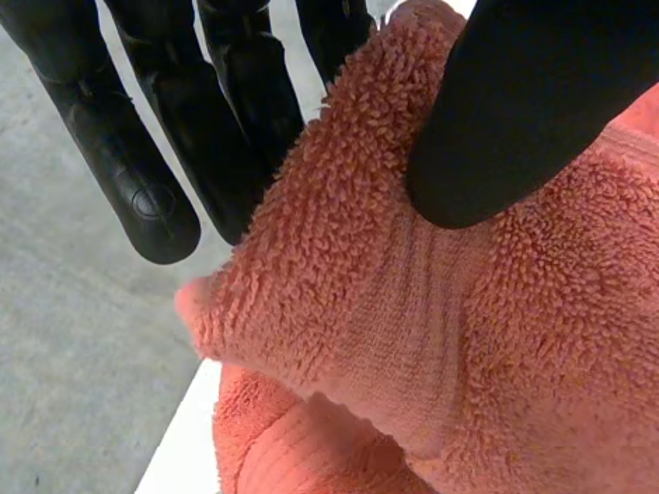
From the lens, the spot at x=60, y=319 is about 0.59 m away.
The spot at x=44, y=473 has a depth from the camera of 0.56 m.
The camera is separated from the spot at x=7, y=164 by 0.58 m.
